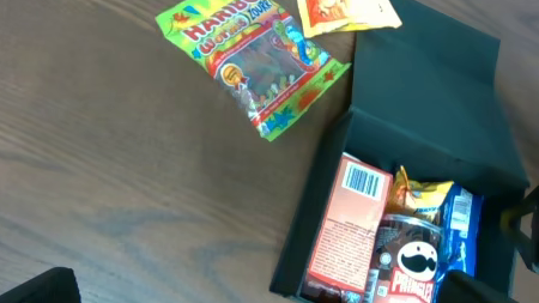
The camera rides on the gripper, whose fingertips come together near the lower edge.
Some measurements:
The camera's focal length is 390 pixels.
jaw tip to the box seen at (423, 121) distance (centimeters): 34.9
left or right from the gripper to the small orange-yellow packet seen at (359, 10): right
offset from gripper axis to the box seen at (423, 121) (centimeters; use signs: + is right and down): [17.0, 7.2]
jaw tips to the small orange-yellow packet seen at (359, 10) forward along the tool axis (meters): 0.430
